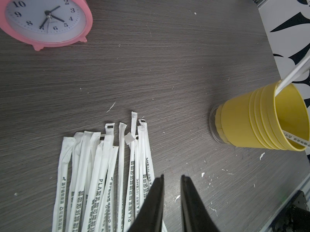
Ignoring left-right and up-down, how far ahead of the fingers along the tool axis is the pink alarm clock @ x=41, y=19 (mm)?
About 144 millimeters, forward only.
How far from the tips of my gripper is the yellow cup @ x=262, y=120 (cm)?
My estimate: 20.0 centimeters.
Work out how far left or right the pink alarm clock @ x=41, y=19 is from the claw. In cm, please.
17.3 centimeters left.
